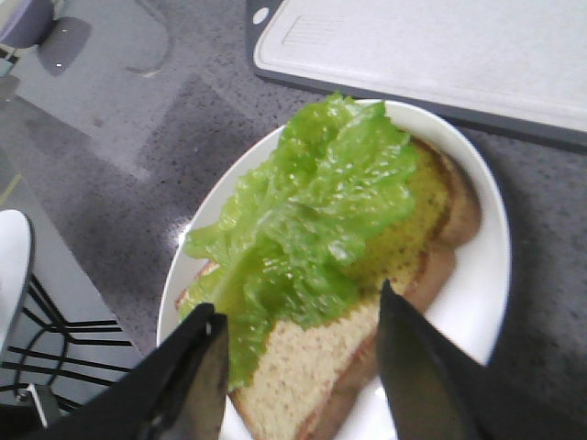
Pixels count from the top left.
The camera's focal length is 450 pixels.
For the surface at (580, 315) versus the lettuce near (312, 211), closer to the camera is the surface at (580, 315).
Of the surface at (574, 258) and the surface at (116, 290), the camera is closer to the surface at (574, 258).
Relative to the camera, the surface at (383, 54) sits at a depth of 25.8 centimeters.
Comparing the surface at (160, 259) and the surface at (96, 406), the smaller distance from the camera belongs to the surface at (96, 406).
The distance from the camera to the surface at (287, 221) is 18.8 centimeters.
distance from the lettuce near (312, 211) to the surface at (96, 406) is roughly 12.5 centimeters
